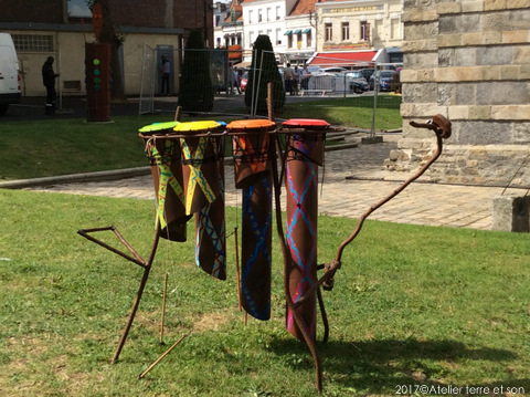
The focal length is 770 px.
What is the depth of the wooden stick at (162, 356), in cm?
448.2
